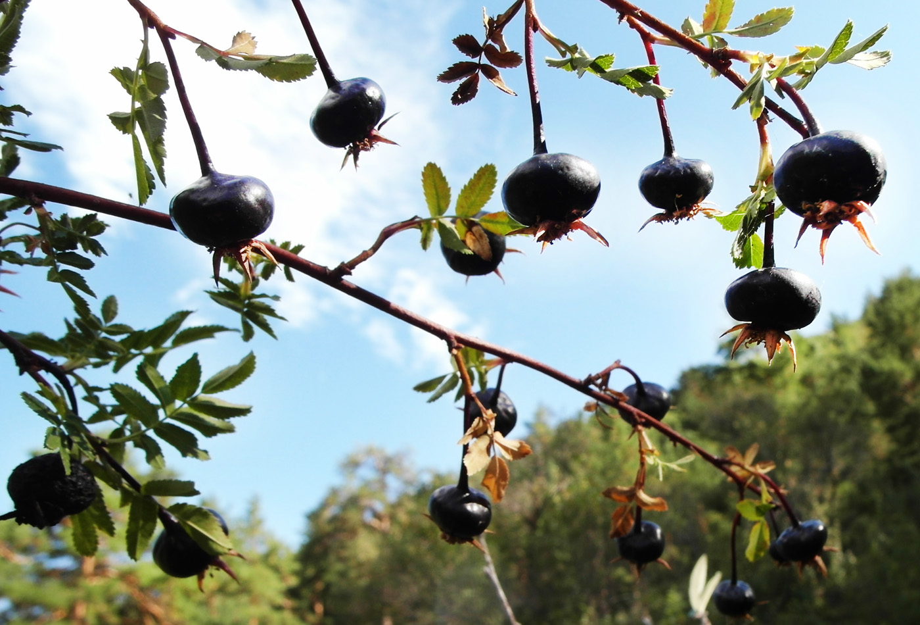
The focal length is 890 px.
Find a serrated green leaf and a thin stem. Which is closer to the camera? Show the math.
Serrated green leaf: at (140, 525), depth ≈ 14.0 cm
Thin stem: at (186, 103), depth ≈ 11.0 cm
Compare the depths: 11.0 < 14.0
Answer: thin stem
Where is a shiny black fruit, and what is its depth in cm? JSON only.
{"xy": [774, 299], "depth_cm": 10.8}
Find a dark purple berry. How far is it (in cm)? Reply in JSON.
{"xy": [830, 180], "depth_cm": 9.7}
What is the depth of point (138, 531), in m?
0.141
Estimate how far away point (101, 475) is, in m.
0.138
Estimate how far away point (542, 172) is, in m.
0.110
